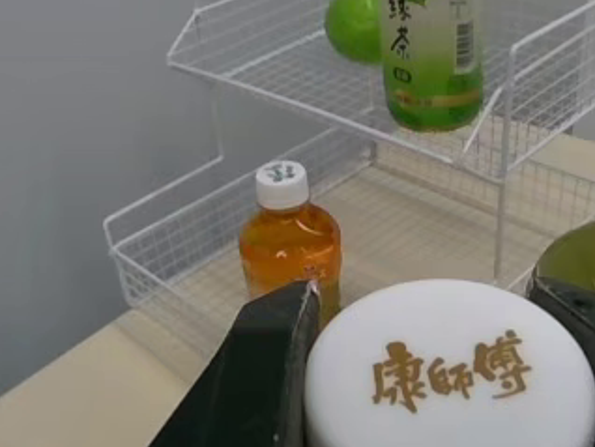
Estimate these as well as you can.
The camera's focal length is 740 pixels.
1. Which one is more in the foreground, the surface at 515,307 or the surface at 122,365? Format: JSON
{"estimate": "surface at 515,307"}
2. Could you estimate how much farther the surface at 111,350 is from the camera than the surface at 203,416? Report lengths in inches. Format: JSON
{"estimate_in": 18.6}
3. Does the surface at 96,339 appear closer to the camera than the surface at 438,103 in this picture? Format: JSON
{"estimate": false}
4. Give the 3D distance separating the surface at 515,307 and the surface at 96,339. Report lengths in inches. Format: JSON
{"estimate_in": 20.0}
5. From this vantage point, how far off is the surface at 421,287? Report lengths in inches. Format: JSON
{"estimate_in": 3.4}
